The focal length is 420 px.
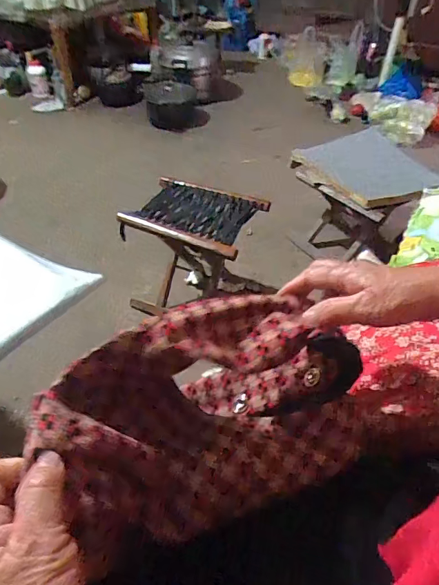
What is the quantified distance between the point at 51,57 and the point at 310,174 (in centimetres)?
160.6

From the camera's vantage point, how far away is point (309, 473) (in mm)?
381

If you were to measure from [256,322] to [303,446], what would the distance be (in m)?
0.12

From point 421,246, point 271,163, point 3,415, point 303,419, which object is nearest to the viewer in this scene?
point 303,419

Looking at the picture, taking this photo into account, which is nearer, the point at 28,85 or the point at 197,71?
the point at 197,71

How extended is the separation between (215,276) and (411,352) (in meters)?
0.83

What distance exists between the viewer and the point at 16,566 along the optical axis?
0.21m

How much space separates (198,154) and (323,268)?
1892 millimetres

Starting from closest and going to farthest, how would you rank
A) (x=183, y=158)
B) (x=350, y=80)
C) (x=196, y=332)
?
(x=196, y=332), (x=183, y=158), (x=350, y=80)

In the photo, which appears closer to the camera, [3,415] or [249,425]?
[249,425]

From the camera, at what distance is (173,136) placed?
2.05 meters

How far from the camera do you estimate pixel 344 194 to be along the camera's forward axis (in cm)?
119.6

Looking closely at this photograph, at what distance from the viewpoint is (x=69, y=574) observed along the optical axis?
0.713ft

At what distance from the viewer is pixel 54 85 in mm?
2192

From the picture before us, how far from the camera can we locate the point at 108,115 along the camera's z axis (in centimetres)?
224.8

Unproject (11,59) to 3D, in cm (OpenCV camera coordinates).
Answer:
(-102.9, -115.2, 208.8)

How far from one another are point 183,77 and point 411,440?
1896 mm

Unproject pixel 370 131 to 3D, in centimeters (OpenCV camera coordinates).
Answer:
(49.6, -53.0, 138.9)

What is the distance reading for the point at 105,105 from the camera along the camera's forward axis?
7.326ft

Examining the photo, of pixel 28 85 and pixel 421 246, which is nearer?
pixel 421 246

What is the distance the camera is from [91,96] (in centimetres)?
220.2

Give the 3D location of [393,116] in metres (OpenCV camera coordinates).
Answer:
(0.837, -0.847, 2.027)

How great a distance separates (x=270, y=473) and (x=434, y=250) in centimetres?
59.5
